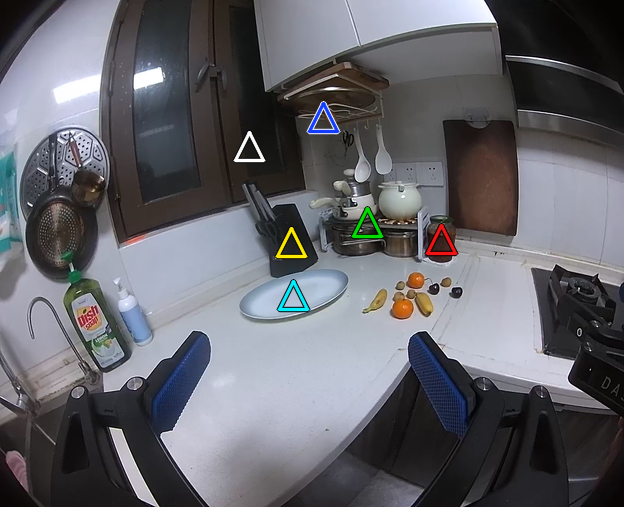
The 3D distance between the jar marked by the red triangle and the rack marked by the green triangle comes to 27.0 centimetres.
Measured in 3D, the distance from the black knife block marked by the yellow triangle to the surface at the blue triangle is 45.9 centimetres.
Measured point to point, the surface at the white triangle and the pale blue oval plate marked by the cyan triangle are 56.0 centimetres apart.
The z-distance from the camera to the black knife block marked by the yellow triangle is 76.4 centimetres.
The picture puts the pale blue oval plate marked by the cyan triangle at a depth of 67.0 centimetres.
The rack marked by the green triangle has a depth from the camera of 83.0 centimetres.
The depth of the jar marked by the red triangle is 68.8 centimetres.
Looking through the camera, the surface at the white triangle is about 78.8 centimetres away.
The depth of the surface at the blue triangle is 72.8 centimetres.
